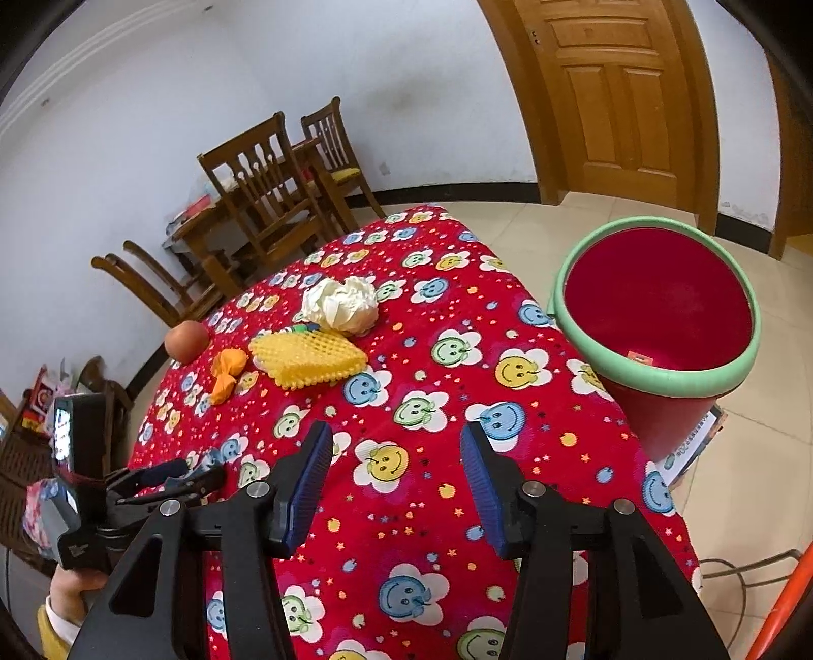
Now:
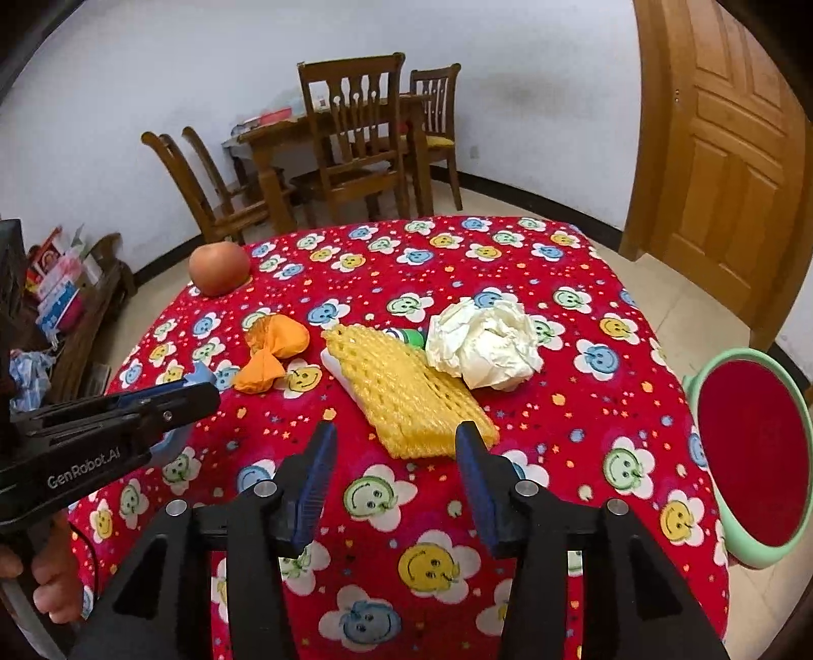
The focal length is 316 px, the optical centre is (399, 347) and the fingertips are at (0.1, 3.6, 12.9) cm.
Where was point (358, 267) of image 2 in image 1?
[275, 303]
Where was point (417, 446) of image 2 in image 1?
[297, 379]
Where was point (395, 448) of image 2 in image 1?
[283, 385]
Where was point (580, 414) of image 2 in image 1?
[412, 328]
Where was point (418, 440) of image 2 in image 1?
[295, 374]
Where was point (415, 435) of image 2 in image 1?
[289, 372]
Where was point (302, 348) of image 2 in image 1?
[243, 362]
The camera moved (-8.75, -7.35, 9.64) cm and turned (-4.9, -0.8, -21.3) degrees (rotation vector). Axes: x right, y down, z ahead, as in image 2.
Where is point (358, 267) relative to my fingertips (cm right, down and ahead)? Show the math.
In image 1: (275, 303)
Lens distortion: too large to triangulate
Depth by eye ≈ 32.4 cm
Right of the camera ≈ -4.3 cm
Down from the camera ≈ -8.5 cm
Offset = (right, down, depth) - fingertips = (-4.3, -8.5, 32.4) - (0.1, 3.6, 12.9) = (-4.4, -12.1, 19.5) cm
Between the fingers? no
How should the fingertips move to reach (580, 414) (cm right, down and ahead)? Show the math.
In image 1: (412, 328)
Lens distortion: too large to triangulate
Depth by eye ≈ 16.9 cm
Right of the camera ≈ 11.2 cm
Down from the camera ≈ 4.1 cm
Offset = (right, down, depth) - fingertips = (11.2, 4.1, 16.9) - (0.1, 3.6, 12.9) = (11.1, 0.5, 4.0) cm
Between the fingers? no
